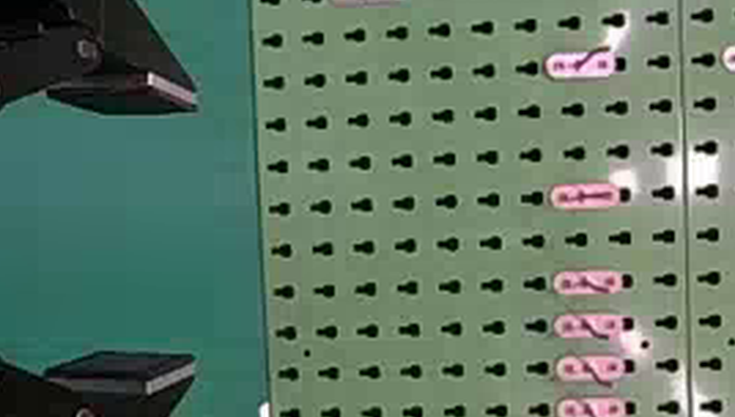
### Where along the depth axis is point (667, 286), counting from the camera? No need to be exact. Tell me briefly.
Looks like 0.62 metres.

### Where along the depth axis is point (687, 75), counting from the camera? No need to be exact. Tell me briefly.
Looks like 0.62 metres.

### Where along the depth axis is point (401, 209), counting from the camera? No need to be exact. Tell me briefly.
Looks like 0.70 metres.

### Where along the depth axis is point (223, 303), counting from the camera? No need to be exact. Tell me briefly.
Looks like 0.73 metres.

### Where along the depth axis is point (667, 193), counting from the camera? No need to be exact. Tell me briefly.
Looks like 0.64 metres.

### Where along the depth axis is point (456, 182), counting from the camera? No need to be exact. Tell me briefly.
Looks like 0.67 metres.

### Report the depth value at point (418, 64). No need to be exact. Tell me briefly.
Around 0.68 metres.

### I'd like to know the distance between point (418, 64) and point (401, 209). No need to be exact. Tell me briefly.
About 0.17 metres apart.

